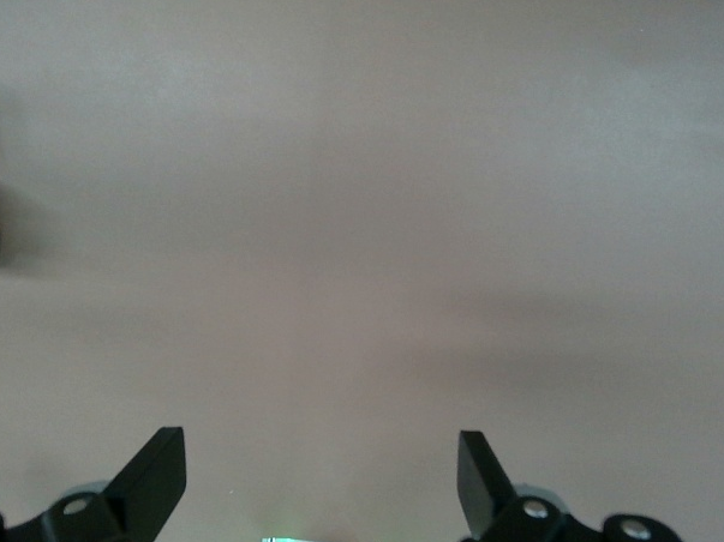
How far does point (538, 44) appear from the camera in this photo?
0.526m

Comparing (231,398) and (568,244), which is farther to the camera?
(231,398)

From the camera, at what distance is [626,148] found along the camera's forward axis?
0.555 metres

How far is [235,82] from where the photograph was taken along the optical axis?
1.739 ft

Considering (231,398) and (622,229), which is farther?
(231,398)

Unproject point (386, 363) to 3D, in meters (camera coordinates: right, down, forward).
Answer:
(0.031, 0.123, 0.612)

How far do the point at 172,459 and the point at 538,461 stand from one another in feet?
2.068

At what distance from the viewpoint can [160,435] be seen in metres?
0.140

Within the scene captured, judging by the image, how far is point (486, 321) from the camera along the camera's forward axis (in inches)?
23.68

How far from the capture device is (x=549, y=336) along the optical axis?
0.608m

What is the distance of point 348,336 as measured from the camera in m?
0.602

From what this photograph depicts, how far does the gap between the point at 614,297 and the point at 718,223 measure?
6.04 inches

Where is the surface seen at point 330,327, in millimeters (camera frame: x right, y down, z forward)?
(-40, 74, 599)

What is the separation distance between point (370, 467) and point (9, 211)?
57.0 cm

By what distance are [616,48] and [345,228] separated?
1.225 ft

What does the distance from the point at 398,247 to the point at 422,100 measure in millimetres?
175

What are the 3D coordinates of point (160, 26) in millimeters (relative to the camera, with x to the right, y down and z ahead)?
(-226, -274, 515)

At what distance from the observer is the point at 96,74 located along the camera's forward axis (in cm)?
52.5

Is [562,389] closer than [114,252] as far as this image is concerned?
No

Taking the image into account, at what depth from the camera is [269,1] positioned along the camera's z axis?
511 mm

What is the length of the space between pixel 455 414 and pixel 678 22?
0.539m
